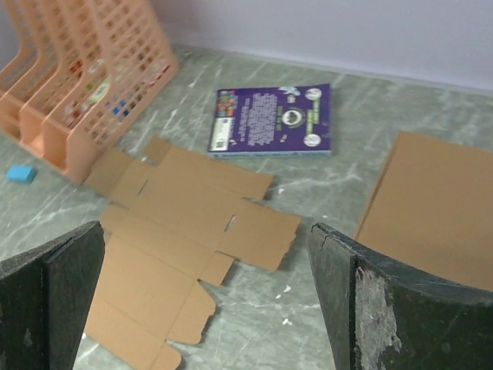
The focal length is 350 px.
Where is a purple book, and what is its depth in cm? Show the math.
Location: (285, 120)
Edges: (213, 125), (330, 118)
Size in pixels = √((330 - 213)² + (125 - 118)²) = 117 px
True size ≈ 19.3 cm
Depth = focal length × true size / size in pixels = 350 × 19.3 / 117 = 57.7 cm
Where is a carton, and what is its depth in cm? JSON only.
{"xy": [182, 217], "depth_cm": 54.9}
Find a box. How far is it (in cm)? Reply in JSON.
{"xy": [427, 217], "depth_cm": 39.0}
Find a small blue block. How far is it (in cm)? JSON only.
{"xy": [18, 173], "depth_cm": 68.7}
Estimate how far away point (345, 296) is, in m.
0.11
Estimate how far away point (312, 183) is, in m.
0.52
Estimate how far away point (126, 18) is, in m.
0.58
